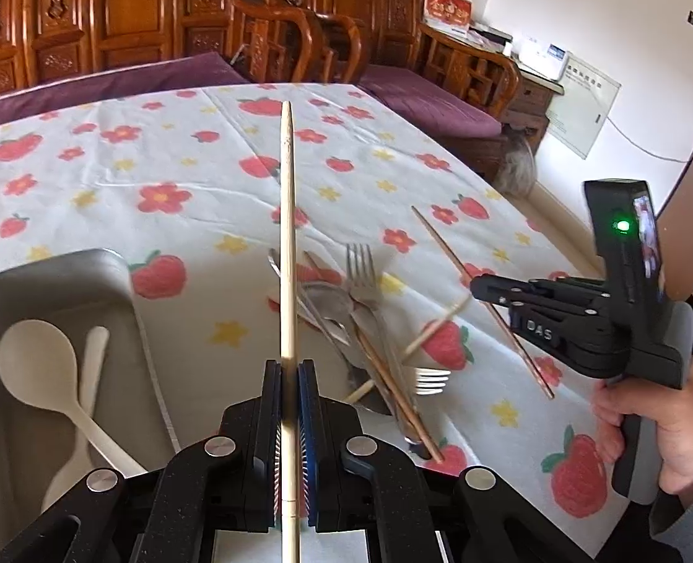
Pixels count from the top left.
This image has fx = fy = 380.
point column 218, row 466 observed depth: 6.7 centimeters
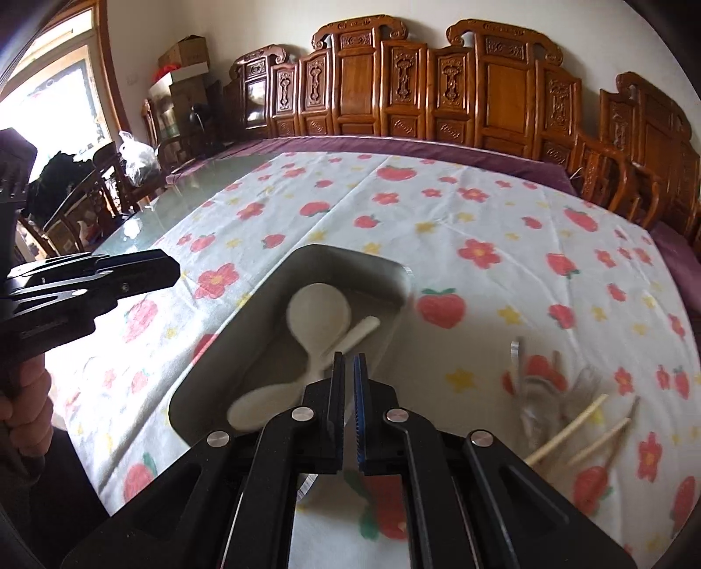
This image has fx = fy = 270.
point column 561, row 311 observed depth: 23.0 centimeters
